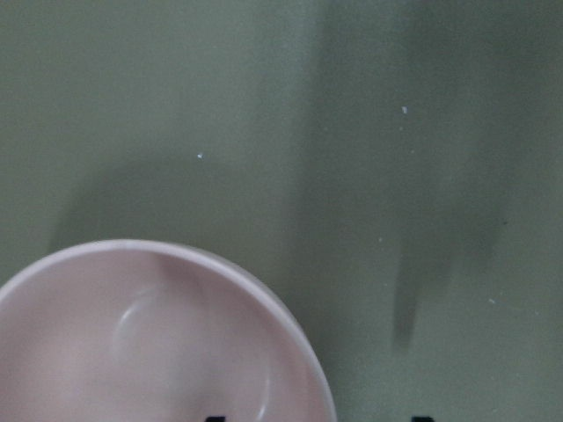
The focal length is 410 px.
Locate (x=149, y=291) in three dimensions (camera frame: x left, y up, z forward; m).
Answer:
(0.061, -0.037, 0.185)

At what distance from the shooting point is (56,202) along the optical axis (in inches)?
7.54

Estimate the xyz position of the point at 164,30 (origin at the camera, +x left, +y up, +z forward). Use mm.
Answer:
(53, 80, 180)

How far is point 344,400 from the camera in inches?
7.40

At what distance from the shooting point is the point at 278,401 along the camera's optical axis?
182mm

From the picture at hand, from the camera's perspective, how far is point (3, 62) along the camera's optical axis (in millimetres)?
188

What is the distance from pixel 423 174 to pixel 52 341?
0.565ft

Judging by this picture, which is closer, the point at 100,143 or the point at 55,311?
the point at 55,311

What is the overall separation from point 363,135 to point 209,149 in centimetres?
6.8

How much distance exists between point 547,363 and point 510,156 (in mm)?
93

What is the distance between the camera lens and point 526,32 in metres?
0.167

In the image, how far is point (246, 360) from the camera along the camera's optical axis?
0.188m

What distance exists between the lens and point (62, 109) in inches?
7.38

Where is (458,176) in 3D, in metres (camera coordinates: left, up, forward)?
(-0.076, 0.014, 0.174)

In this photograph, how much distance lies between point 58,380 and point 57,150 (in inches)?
4.05

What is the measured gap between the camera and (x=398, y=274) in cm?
18.1

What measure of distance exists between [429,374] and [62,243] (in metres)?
0.181

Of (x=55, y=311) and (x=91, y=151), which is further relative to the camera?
(x=91, y=151)

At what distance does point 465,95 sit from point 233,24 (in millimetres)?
104

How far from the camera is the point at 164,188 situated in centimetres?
18.6
